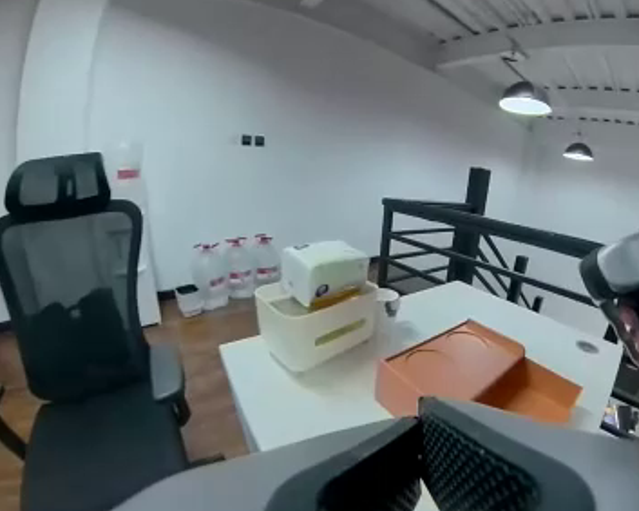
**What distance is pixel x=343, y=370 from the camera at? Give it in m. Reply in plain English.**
It's roughly 0.51 meters from the lens.

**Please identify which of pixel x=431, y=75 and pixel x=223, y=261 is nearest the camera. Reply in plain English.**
Pixel x=223, y=261 is the nearer one.

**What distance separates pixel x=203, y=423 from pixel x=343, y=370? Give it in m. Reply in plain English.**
About 1.24 meters, straight-line.

